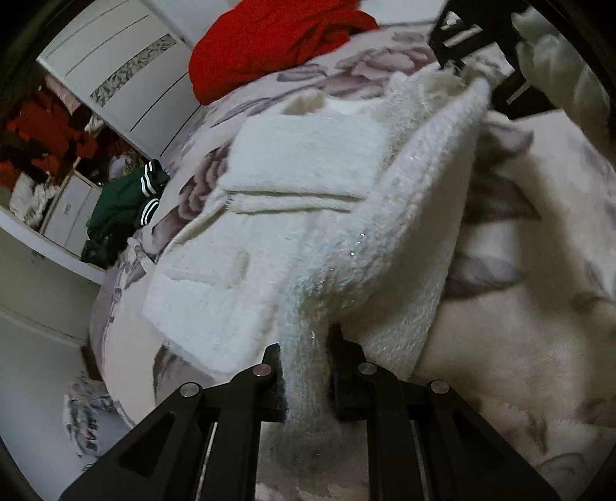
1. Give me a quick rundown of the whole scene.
A black gripper is working with a fluffy white garment on a bed with floral bedding, and a second black gripper is at the upper right. A bright red cloth item is at the far end of the bed and a dark green one with striped trim is near the left edge. White furniture and an open storage area with more clothes are at the upper left.
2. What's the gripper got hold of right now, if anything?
It's pinching a fold of a fluffy white garment.
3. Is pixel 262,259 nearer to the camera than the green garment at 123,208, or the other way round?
pixel 262,259
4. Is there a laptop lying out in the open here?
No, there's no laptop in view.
